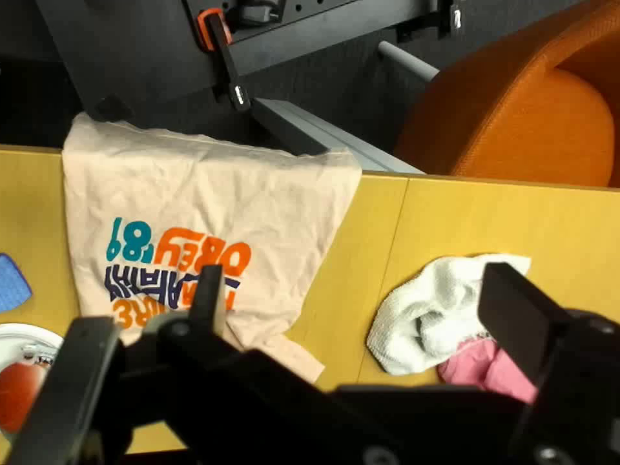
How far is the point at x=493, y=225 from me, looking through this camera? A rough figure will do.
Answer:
73 cm.
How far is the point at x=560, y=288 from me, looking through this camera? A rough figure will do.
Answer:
82 cm.
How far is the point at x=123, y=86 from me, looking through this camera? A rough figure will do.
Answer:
53 cm.
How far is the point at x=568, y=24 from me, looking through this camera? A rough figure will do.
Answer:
76 cm.
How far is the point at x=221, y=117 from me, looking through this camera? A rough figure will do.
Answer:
123 cm.
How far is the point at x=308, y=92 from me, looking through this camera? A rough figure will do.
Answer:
129 cm.
